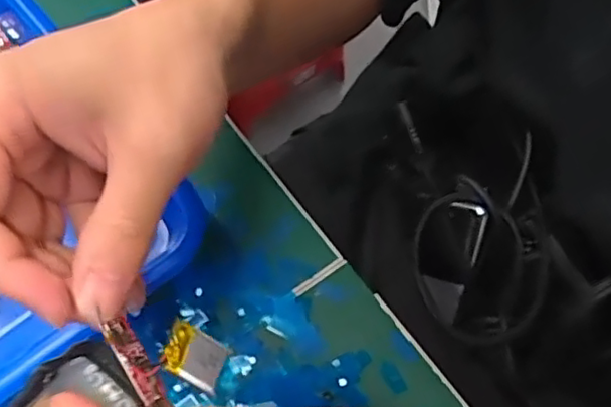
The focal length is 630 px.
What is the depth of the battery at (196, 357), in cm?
21.4
